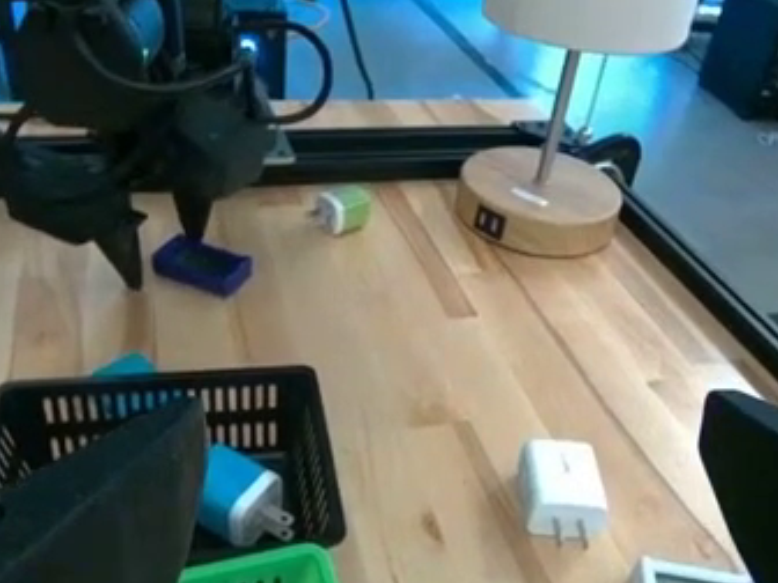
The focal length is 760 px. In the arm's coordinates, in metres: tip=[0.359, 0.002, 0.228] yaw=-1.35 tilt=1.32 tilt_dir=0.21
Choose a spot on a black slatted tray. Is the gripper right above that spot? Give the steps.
Black slatted tray: pixel (272, 419)
Spot straight below the gripper: below the image
Gap right in the image: about -0.068 m
Gap up in the image: about 0.216 m
Image right, in the arm's axes = (cos(yaw), sin(yaw)) = (cos(-1.35), sin(-1.35)) = (0.219, -0.976)
Image up, in the arm's axes = (-sin(yaw), cos(yaw)) = (0.976, 0.219)
Move = gap right * image right + gap up * image up = -0.068 * (0.219, -0.976) + 0.216 * (0.976, 0.219) = (0.196, 0.114) m
New position = tip + move = (0.359, 0.002) + (0.196, 0.114) = (0.555, 0.116) m
Distance to move = sqrt(0.196^2 + 0.114^2) = 0.227 m
Lined up (within 0.02 m)? 0.227 >= 0.02, so no
